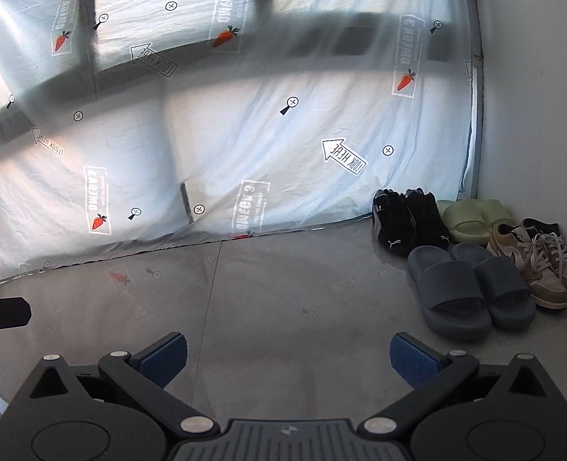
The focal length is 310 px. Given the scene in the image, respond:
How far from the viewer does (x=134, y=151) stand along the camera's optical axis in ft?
2.370

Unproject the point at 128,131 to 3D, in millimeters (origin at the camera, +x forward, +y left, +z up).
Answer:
(696, 392, 262)

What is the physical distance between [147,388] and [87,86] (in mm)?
859

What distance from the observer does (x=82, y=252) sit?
2.738 ft

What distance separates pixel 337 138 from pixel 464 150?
387mm

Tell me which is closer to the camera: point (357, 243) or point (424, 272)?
point (424, 272)

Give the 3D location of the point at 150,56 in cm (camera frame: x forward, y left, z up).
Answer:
(63.3, 32.3, 43.8)

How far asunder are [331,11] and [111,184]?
72.3cm

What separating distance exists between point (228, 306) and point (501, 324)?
48.8 centimetres

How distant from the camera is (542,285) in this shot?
16.51 inches

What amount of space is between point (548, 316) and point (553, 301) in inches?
1.18

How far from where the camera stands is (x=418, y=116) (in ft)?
2.371

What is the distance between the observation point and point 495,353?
0.368 m

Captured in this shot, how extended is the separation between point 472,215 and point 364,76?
42.7cm

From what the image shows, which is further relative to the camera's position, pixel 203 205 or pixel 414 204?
pixel 203 205

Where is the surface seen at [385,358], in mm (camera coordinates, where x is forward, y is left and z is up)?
(408, -149, -182)

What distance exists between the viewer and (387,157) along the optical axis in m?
0.759

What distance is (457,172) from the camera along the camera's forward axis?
801mm

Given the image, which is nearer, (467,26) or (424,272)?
(424,272)

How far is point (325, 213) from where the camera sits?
812mm

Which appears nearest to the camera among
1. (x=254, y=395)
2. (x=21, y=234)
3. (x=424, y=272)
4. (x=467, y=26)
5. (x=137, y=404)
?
(x=137, y=404)

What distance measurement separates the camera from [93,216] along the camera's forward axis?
802 mm

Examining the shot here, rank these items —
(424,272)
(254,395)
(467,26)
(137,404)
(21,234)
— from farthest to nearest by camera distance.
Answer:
(21,234), (467,26), (424,272), (254,395), (137,404)
